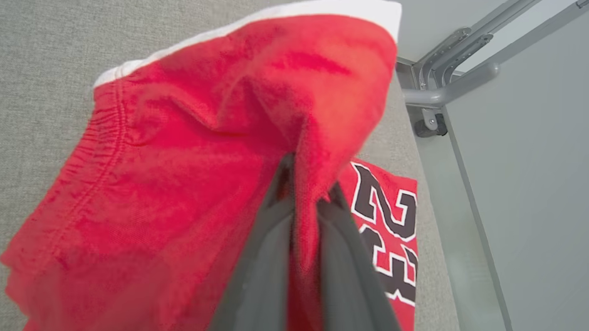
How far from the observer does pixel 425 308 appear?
25.4 cm

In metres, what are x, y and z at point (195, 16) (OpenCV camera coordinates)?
(-0.077, -0.117, 0.235)

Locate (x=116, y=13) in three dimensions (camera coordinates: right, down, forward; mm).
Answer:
(-123, -105, 207)

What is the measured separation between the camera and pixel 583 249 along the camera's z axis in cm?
44.9

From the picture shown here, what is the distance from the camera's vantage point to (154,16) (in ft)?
0.72

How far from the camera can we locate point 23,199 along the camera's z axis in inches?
6.11

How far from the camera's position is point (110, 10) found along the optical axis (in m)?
0.20

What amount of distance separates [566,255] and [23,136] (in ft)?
2.21

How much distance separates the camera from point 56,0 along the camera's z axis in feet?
0.63

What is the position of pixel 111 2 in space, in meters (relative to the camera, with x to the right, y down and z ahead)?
(-0.127, -0.113, 0.208)

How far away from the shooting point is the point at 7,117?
0.530ft

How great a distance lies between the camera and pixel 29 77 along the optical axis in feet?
0.56

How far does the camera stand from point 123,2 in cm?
21.2
